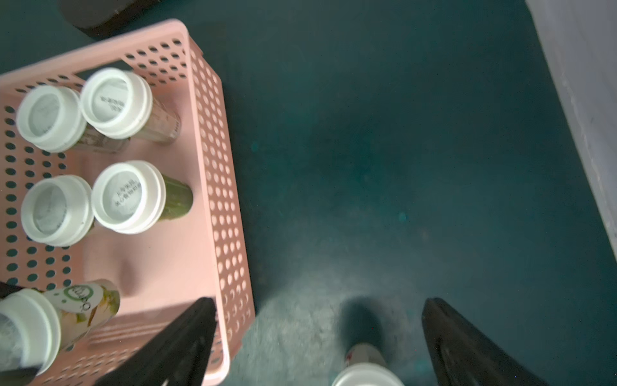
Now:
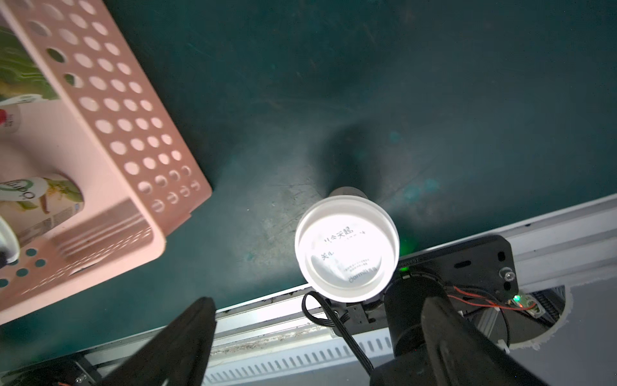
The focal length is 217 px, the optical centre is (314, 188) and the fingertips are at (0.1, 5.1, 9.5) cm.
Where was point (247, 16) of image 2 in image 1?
[321, 206]
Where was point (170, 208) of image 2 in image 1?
[235, 334]
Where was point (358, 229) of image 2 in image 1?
out of view
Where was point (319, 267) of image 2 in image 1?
out of view
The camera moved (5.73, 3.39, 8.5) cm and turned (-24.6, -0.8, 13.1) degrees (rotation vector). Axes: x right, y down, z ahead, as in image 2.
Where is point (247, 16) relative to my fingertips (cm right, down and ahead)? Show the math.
Same point in image 1: (321, 206)
Lens distortion: small, but non-square pixels can throw off triangulation
Estimated depth ≈ 17.6 cm
Right of the camera ≈ -5.5 cm
Down from the camera ≈ -13.1 cm
Offset = (right, down, depth) − fingertips = (-5.5, -13.1, 17.6) − (0.1, 5.1, 9.5) = (-5.6, -18.2, 8.1) cm
Would closing now pinch that exact spot? no
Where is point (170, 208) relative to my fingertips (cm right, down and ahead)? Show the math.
Same point in image 1: (235, 334)
Lens distortion: small
Without the rotation = (235, 334) rotated by (24.6, 0.8, -13.1) degrees = (271, 235)
Parallax in x = 271 − 170 = 101 px
Pixels from centre = 271 − 314 = -43 px
Depth = (focal length × move right − pixels from centre × move ahead) ÷ parallax = (217 × 5.73 − (-43) × 8.5) ÷ 101 = (1243.41 − (-365.5)) ÷ 101 = 1608.91 ÷ 101 = 15.9 cm
Right of the camera ≈ -10.7 cm
Down from the camera ≈ 1.4 cm
Offset = (right, down, depth) − fingertips = (-10.7, 1.4, 15.9) − (0.1, 5.1, 9.5) = (-10.8, -3.7, 6.4) cm
Would closing now pinch that exact spot? no
